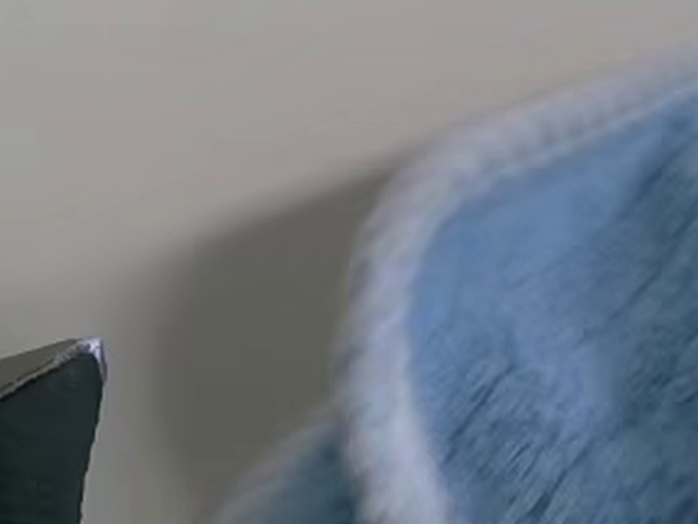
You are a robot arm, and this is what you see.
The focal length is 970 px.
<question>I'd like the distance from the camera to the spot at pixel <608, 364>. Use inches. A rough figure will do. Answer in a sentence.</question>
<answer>It's 4 inches away.</answer>
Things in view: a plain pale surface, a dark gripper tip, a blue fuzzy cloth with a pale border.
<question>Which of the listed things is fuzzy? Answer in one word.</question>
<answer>Cloth</answer>
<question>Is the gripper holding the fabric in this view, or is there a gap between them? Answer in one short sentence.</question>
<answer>There is a visible gap between the dark gripper tip and the fabric.</answer>
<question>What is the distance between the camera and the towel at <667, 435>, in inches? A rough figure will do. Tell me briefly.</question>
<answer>4 inches or so.</answer>
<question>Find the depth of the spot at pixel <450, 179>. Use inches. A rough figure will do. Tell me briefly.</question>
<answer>5 inches.</answer>
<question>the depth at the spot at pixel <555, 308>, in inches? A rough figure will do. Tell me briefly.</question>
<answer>4 inches, roughly.</answer>
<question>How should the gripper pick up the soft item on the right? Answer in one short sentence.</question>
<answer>Pinch it gently by its edge and lift slowly, since it is soft and will bend.</answer>
